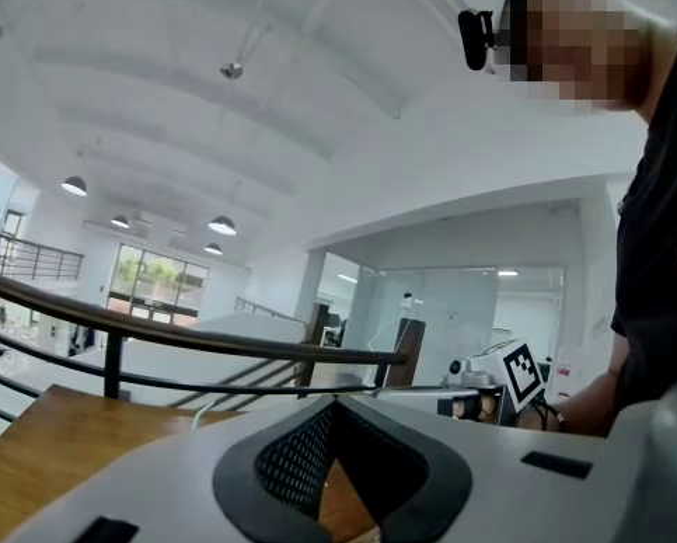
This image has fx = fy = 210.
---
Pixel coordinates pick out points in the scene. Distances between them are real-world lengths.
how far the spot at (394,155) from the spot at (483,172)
1.09 m
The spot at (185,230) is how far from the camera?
5.29 m
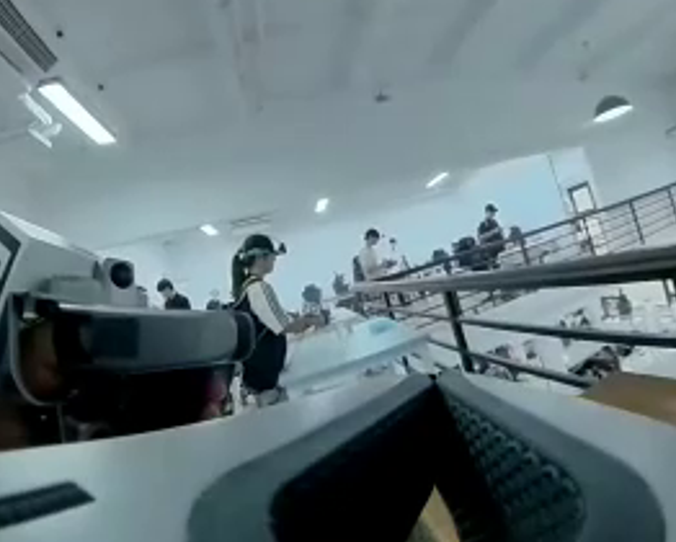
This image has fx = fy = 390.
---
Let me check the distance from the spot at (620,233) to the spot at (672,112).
2.40 m
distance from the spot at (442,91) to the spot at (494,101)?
0.77 m
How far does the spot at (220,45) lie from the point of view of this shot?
3.14 m
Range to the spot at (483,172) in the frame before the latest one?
1.26 m
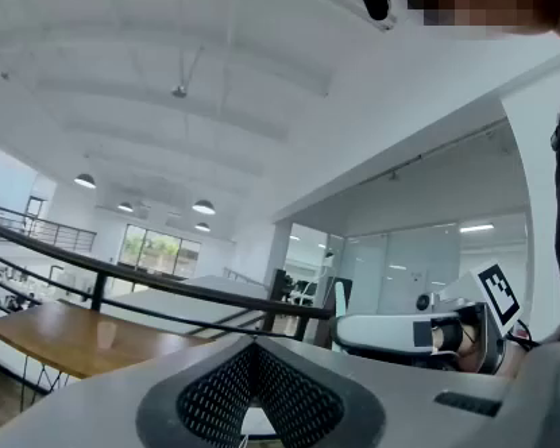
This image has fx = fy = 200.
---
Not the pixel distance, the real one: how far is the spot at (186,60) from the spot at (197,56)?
0.26 m
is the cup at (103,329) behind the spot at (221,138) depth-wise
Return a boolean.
false
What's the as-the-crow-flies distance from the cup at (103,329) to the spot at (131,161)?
5.91 m
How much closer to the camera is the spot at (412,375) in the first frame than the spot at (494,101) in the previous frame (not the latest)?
3.22 m
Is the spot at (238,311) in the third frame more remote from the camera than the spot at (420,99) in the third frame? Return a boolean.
true
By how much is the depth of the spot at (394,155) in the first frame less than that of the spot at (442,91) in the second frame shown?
2.49 m
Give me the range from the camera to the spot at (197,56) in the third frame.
2.06 m
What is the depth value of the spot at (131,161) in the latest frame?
4.80 m
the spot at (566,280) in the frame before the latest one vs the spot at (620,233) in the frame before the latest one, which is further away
the spot at (620,233) in the frame before the latest one
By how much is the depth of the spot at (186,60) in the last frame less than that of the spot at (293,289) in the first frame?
1.53 m
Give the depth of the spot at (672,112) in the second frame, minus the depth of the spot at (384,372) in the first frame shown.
3.17 m
